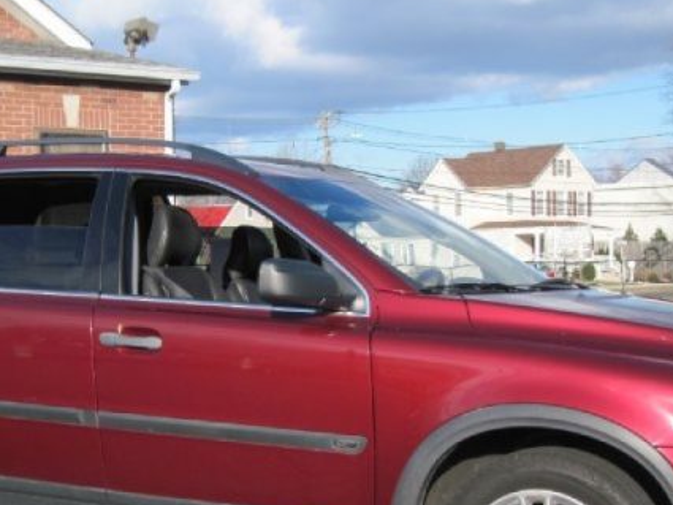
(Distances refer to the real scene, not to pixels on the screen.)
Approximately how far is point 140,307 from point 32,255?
650mm

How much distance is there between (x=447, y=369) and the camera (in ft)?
12.3

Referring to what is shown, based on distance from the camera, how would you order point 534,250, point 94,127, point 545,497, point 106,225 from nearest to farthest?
1. point 545,497
2. point 106,225
3. point 94,127
4. point 534,250

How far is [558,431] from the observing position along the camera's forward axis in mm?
3710

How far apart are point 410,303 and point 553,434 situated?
0.67 m

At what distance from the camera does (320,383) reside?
3899 millimetres

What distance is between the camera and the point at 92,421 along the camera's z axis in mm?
4253

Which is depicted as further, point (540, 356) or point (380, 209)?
point (380, 209)

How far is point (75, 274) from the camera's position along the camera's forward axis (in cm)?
448

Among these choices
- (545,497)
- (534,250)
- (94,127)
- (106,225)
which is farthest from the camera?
(534,250)

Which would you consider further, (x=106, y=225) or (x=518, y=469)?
(x=106, y=225)

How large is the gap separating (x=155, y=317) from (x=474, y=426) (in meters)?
1.32

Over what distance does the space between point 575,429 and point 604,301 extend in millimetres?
922

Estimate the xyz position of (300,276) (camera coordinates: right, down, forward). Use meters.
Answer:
(-0.13, 0.09, 3.90)

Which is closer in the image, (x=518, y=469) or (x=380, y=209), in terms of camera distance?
(x=518, y=469)

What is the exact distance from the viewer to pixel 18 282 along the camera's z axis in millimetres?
4565

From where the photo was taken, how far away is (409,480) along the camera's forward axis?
378 centimetres

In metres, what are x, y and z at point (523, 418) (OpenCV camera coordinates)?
(0.61, 0.55, 3.63)

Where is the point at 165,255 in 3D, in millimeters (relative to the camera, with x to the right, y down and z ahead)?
(-715, 13, 4547)

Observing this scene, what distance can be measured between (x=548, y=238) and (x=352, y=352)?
57.5m

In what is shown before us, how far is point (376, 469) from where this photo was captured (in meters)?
3.84

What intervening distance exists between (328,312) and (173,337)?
0.62 metres

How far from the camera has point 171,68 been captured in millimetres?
12270
